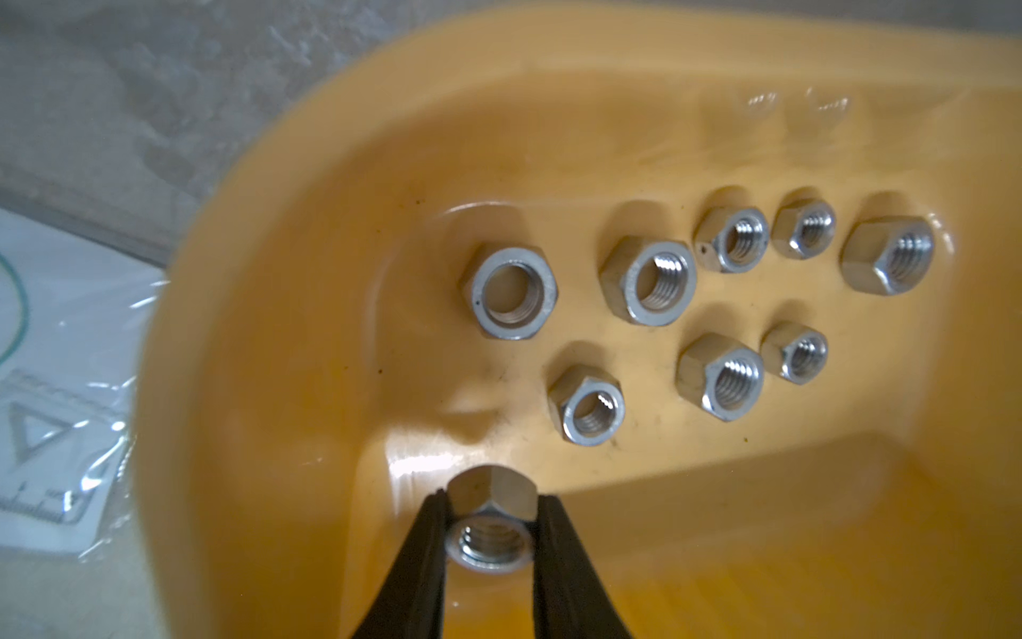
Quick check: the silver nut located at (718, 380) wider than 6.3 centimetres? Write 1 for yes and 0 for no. 0
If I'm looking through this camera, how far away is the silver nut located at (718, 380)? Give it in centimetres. 12.0
